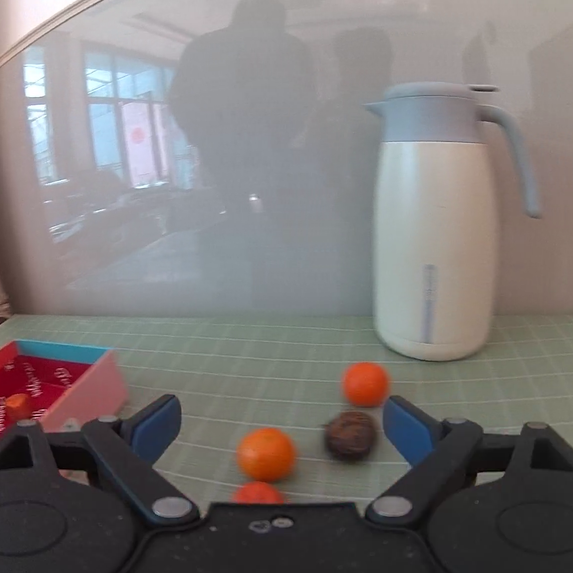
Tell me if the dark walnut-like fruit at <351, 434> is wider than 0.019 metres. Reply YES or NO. YES
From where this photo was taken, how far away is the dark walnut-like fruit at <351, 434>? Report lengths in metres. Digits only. 0.242
